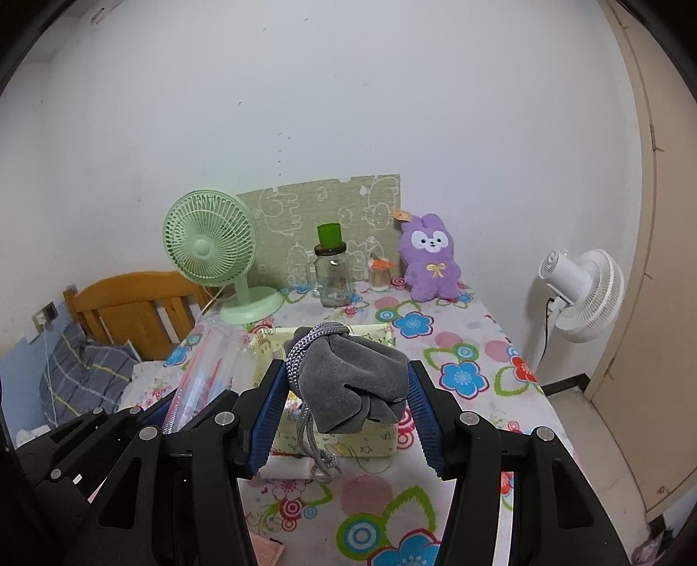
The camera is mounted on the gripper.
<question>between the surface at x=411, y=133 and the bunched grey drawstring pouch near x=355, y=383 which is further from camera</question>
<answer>It would be the surface at x=411, y=133.</answer>
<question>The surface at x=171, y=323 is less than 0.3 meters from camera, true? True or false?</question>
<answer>false</answer>
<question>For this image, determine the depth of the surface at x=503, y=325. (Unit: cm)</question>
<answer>80.9 centimeters from the camera.</answer>
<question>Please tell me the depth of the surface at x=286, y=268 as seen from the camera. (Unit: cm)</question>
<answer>That's 74.0 centimeters.</answer>
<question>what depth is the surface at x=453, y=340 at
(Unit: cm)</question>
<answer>The surface at x=453, y=340 sits about 46.5 centimeters away.</answer>
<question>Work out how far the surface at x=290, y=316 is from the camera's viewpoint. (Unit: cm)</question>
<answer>Approximately 61.1 centimeters.</answer>
